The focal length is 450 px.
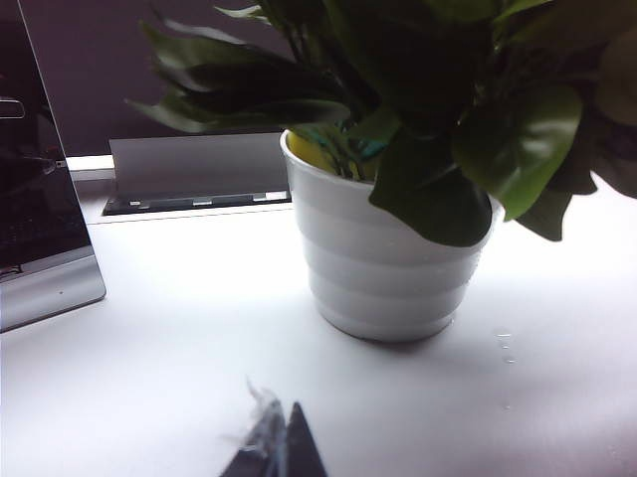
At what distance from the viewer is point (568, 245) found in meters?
0.44

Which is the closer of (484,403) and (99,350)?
(484,403)

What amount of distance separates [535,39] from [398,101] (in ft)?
0.15

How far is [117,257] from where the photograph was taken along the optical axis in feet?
1.32

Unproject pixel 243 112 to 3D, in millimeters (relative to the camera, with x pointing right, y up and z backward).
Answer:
(-31, 47, -167)

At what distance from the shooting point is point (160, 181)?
20.71 inches

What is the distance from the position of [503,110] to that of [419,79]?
1.33 inches

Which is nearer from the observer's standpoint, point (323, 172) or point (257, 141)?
point (323, 172)

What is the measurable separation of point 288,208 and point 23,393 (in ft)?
0.96

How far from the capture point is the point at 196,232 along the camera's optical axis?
0.45 metres

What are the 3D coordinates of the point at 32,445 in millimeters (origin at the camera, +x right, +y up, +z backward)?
(-158, -111, -241)

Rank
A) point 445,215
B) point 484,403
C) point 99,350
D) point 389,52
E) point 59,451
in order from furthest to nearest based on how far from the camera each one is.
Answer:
point 99,350 > point 484,403 > point 59,451 > point 445,215 > point 389,52

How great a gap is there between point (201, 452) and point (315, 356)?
0.302ft

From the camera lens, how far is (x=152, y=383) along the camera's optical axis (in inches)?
11.05

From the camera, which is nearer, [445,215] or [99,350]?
[445,215]

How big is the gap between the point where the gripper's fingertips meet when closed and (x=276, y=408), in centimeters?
18.3

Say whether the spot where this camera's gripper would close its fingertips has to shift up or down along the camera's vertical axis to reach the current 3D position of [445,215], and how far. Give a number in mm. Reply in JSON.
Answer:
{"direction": "up", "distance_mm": 48}

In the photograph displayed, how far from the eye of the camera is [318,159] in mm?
258

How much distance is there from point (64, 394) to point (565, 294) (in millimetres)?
368

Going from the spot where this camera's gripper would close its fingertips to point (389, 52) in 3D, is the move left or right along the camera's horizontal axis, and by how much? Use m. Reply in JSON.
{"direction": "right", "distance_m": 0.030}

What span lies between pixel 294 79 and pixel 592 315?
0.30m

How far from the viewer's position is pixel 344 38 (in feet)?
0.47

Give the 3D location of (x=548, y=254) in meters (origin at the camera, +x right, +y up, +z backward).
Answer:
(0.206, -0.014, -0.421)

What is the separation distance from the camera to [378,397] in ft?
0.90

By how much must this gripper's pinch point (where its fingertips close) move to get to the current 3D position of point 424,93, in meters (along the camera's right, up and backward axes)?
(0.043, 0.089, -0.063)

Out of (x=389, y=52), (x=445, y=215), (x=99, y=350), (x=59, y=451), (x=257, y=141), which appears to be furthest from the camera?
(x=257, y=141)

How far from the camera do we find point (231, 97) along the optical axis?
16.9 cm
